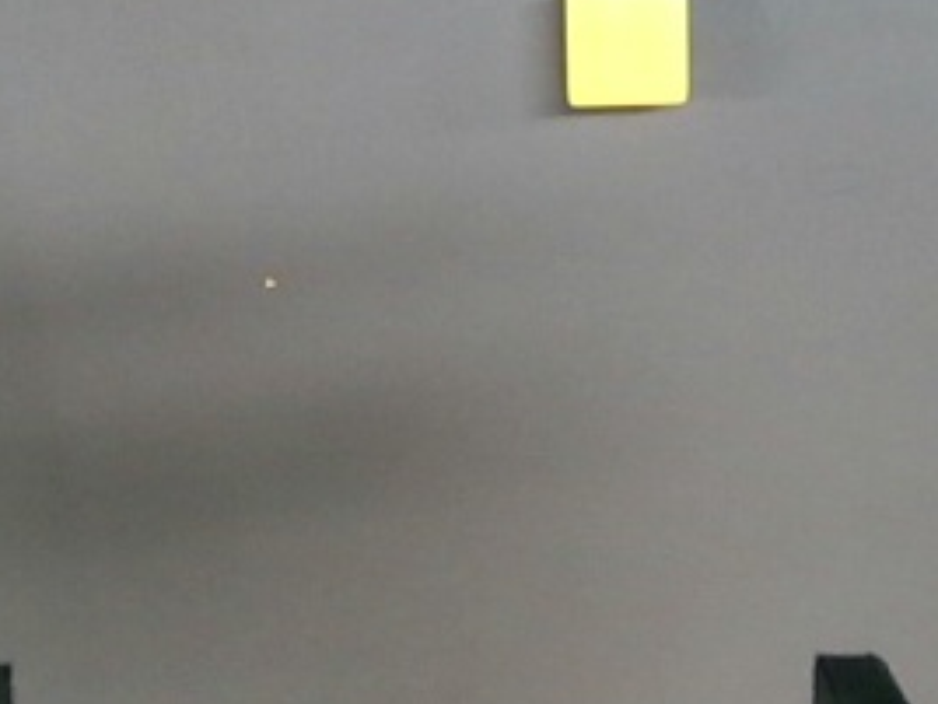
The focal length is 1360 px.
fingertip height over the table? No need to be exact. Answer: 449mm
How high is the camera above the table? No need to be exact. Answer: 602mm
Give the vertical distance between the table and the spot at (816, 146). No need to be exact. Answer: 0mm
